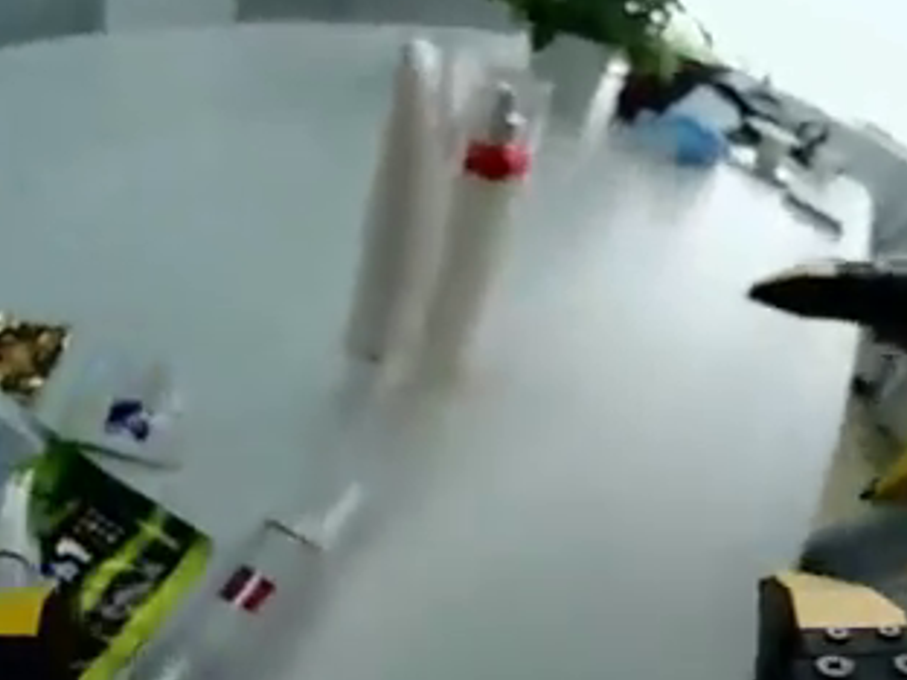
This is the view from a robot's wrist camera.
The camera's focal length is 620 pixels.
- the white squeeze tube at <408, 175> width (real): 33 millimetres
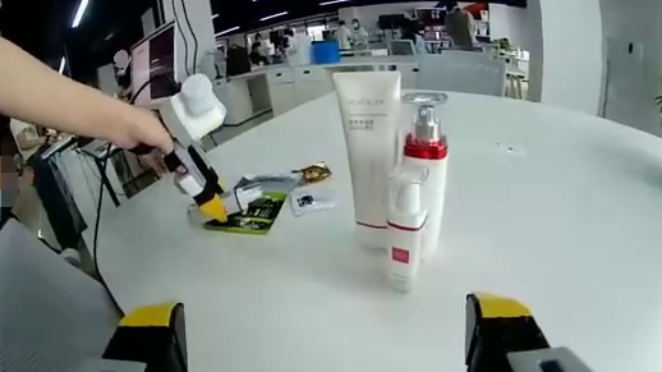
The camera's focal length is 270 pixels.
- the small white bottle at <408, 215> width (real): 28 millimetres
